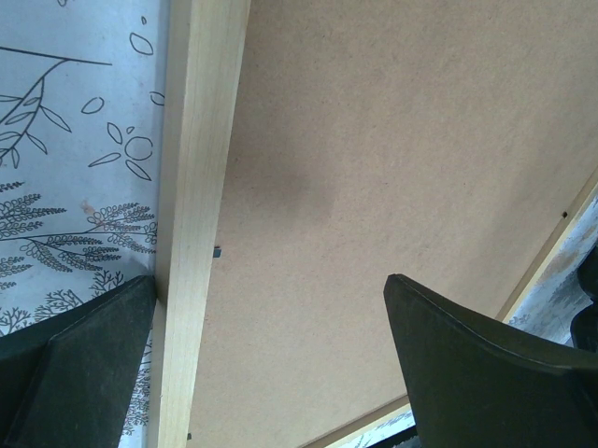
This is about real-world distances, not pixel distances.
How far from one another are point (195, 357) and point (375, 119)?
123 millimetres

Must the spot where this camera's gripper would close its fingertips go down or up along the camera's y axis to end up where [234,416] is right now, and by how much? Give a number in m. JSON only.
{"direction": "down", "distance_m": 0.091}

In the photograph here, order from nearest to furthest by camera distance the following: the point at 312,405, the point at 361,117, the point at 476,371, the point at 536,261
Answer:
the point at 476,371, the point at 361,117, the point at 312,405, the point at 536,261

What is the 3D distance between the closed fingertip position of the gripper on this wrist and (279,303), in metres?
0.045

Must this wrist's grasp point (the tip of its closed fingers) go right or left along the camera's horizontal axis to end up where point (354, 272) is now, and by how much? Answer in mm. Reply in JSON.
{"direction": "right", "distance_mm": 39}

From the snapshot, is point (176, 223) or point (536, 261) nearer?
point (176, 223)

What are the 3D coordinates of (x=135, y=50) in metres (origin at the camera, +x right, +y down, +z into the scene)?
(-0.043, -0.046, 0.103)

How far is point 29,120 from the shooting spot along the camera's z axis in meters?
0.098

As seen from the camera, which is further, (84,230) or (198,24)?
(84,230)

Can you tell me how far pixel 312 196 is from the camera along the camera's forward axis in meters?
0.163

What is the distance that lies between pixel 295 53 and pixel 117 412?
0.390 ft

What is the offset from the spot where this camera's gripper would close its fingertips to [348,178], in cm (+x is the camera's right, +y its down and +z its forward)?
(3.1, -3.9, 2.0)

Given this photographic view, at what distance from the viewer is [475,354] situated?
0.280 feet

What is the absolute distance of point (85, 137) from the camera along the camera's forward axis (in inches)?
4.23

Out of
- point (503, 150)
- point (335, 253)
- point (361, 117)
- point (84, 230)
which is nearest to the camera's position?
point (84, 230)

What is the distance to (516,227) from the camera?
29.3cm

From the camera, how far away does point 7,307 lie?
0.121 m

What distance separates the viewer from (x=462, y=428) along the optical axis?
0.299 feet

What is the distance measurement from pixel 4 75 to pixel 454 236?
232 mm

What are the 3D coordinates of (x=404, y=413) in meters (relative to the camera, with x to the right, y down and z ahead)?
(0.100, 0.182, 0.387)

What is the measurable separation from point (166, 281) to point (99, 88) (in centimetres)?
6.7

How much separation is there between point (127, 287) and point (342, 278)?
0.374ft

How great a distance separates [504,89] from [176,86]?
0.157 meters

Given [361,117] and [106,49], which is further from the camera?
[361,117]

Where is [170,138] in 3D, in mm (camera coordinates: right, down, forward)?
(-38, -25, 117)

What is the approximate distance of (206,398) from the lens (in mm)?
200

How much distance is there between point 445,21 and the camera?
150mm
